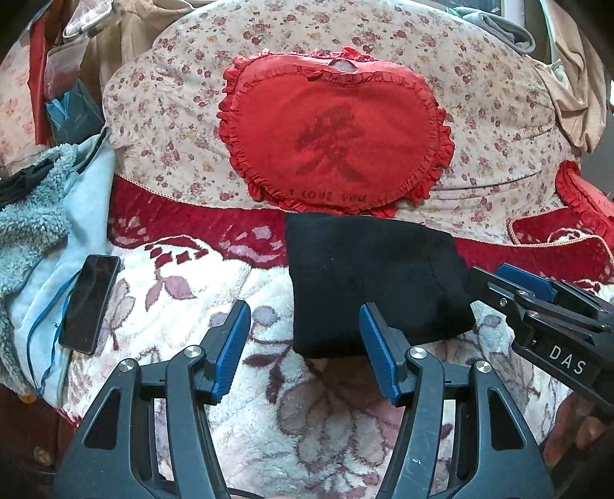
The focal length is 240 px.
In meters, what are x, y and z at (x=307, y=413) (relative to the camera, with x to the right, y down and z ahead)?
(0.003, 0.145, 0.175)

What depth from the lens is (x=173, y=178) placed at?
481 millimetres

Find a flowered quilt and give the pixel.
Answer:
[499,96]

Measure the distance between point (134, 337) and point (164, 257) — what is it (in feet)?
0.429

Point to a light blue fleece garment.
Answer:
(35, 230)

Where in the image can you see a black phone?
[90, 303]

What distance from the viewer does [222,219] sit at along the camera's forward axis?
372 millimetres

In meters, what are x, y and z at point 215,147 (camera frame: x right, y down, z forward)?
(-0.197, -0.231, 0.464)

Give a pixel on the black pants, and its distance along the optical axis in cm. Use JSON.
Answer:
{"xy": [368, 280], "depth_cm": 20.7}

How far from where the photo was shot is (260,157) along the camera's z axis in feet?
1.243

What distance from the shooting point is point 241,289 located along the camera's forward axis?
0.263 meters

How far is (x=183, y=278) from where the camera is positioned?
276mm

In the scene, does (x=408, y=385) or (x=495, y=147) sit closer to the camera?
(x=408, y=385)

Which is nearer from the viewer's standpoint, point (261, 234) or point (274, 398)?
point (274, 398)

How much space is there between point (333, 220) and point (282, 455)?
0.785ft

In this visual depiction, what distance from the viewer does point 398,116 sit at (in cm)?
31.6

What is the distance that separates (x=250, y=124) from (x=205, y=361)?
37.8 cm

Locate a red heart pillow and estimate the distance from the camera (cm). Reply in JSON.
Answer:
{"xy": [334, 142], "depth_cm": 34.6}

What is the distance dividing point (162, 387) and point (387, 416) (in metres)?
0.198

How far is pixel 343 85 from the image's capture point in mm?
297

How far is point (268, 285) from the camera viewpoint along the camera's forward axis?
0.271 m

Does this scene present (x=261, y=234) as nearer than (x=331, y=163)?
Yes
